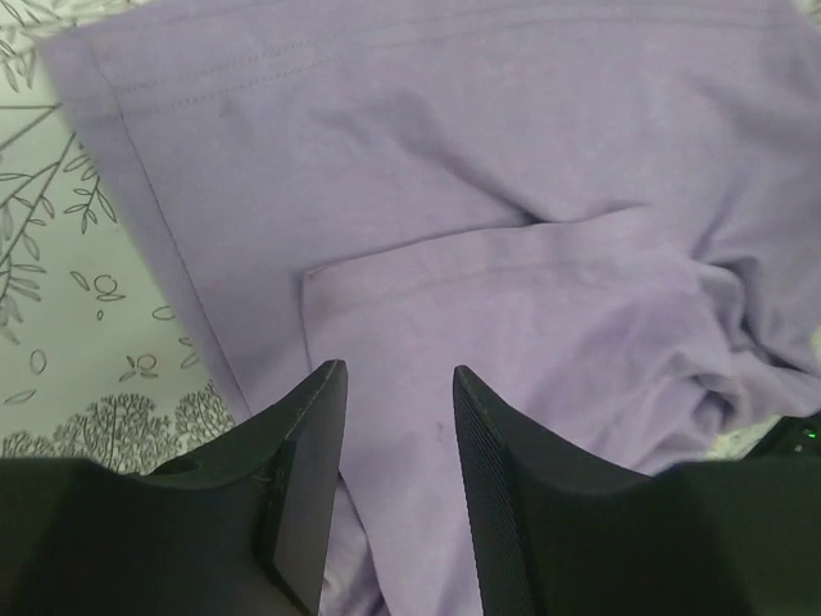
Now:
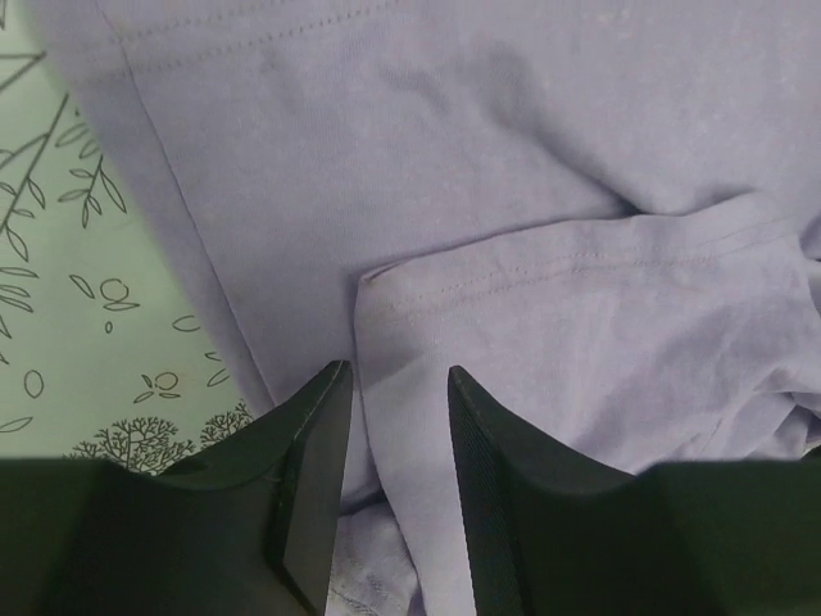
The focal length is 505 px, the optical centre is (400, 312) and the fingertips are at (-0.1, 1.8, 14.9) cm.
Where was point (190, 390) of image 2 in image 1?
[166, 371]
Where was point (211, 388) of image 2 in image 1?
[184, 369]
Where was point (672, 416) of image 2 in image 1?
[594, 399]
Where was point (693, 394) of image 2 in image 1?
[609, 379]
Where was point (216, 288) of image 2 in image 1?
[188, 284]
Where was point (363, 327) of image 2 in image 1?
[310, 317]
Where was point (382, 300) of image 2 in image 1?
[325, 295]
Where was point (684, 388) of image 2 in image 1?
[601, 373]
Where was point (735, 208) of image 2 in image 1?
[625, 218]
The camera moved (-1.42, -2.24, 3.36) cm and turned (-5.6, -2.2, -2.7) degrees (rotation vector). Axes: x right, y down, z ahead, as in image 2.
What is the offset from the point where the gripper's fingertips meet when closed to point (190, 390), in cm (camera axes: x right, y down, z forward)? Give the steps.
Same point in image 1: (166, 371)
Lens distortion: small
With the camera's turn undone = (166, 371) rotated by (5.6, 2.2, 2.7) degrees = (189, 310)
Disparity in y = 310 - 390 = -80 px
Pixels from centre = 310 - 312 = -2 px
Depth = (focal length × move down - pixels from centre × move ahead) / disparity = (505 × (-2.24) - (-2) × 3.36) / (-80) = (-1131.2 - (-6.72)) / (-80) = -1124.48 / (-80) = 14.1 cm
Right of the camera = (x - centre x) × depth / focal length = (190 - 400) × 14.1 / 505 = -5.9 cm
Down from the camera = (y - centre y) × depth / focal length = (390 - 312) × 14.1 / 505 = 2.2 cm
Offset = (right, down, depth) - fingertips = (-5.9, 2.2, 14.1) - (-0.1, 1.8, 14.9) = (-5.8, 0.4, -0.8) cm
Between the fingers? no
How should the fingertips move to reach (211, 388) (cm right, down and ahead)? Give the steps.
Same point in image 1: (184, 369)
Lens distortion: small
With the camera's turn undone = (184, 369) rotated by (5.6, 2.2, 2.7) degrees = (206, 309)
Disparity in y = 309 - 388 = -79 px
Pixels from centre = 309 - 312 = -3 px
Depth = (focal length × move down - pixels from centre × move ahead) / disparity = (505 × (-2.24) - (-3) × 3.36) / (-79) = (-1131.2 - (-10.08)) / (-79) = -1121.12 / (-79) = 14.2 cm
Right of the camera = (x - centre x) × depth / focal length = (211 - 400) × 14.2 / 505 = -5.3 cm
Down from the camera = (y - centre y) × depth / focal length = (388 - 312) × 14.2 / 505 = 2.1 cm
Offset = (right, down, depth) - fingertips = (-5.3, 2.1, 14.2) - (-0.1, 1.8, 14.9) = (-5.2, 0.3, -0.7) cm
Between the fingers? no
